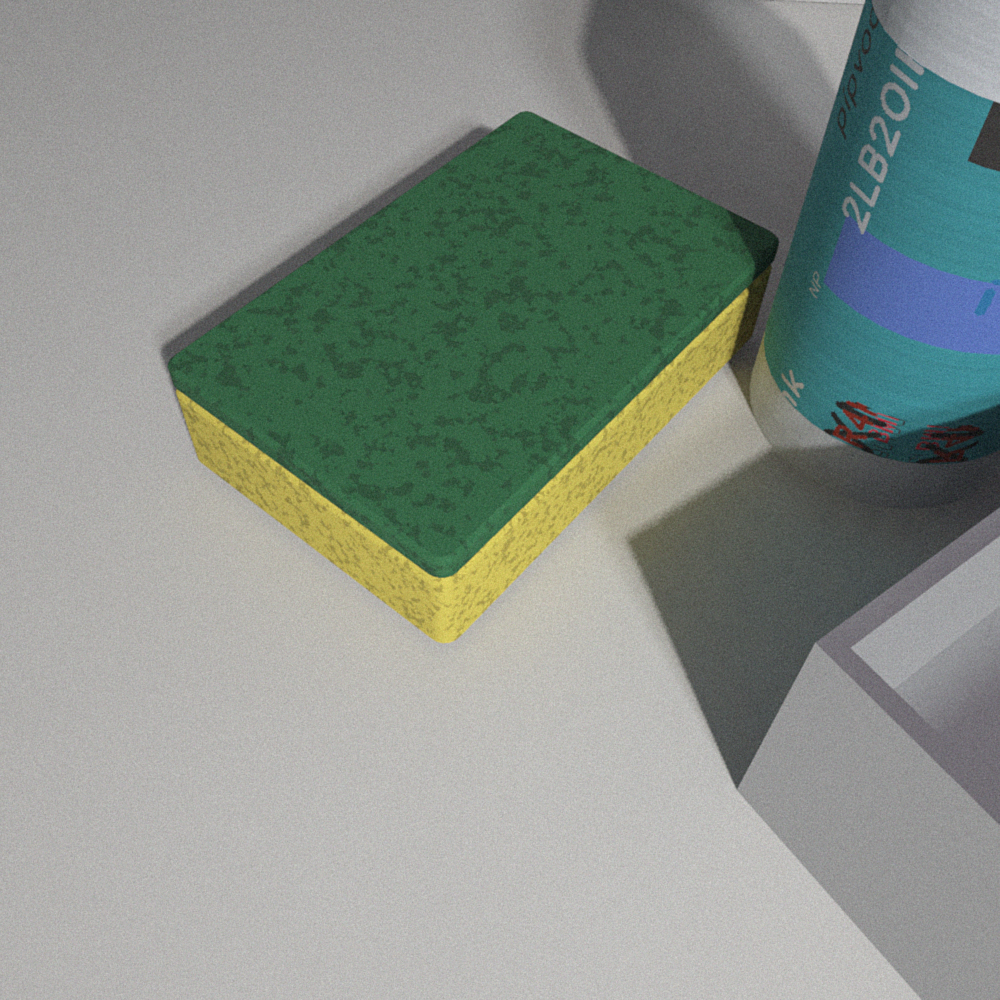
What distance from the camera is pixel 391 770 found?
18.5 centimetres

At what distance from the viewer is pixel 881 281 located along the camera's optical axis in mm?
182

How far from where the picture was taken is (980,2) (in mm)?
143

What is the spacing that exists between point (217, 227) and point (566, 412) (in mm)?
123

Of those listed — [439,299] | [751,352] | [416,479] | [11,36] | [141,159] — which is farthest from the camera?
[11,36]

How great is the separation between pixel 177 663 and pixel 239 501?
37mm

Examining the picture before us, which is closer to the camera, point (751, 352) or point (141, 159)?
point (751, 352)

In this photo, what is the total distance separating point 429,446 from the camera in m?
0.190

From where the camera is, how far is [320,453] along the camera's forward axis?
0.188m

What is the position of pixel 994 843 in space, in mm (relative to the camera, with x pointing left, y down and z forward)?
(-60, 42, 130)

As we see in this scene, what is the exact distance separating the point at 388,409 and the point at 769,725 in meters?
0.089

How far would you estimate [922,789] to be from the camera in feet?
0.451

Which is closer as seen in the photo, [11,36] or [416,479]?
[416,479]

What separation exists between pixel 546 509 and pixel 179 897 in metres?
0.091

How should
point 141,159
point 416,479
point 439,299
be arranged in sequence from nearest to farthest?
point 416,479 → point 439,299 → point 141,159

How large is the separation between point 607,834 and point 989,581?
0.076m

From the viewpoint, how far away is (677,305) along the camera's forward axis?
21.2cm

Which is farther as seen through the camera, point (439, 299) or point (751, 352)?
point (751, 352)

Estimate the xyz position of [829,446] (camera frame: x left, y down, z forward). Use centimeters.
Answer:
(-6.6, -1.1, 21.4)

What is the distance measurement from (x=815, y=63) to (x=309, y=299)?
0.192 m

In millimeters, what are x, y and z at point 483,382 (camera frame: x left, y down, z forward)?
(3, -22, 199)

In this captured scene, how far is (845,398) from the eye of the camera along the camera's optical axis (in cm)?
20.3

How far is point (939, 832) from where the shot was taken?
0.455 ft
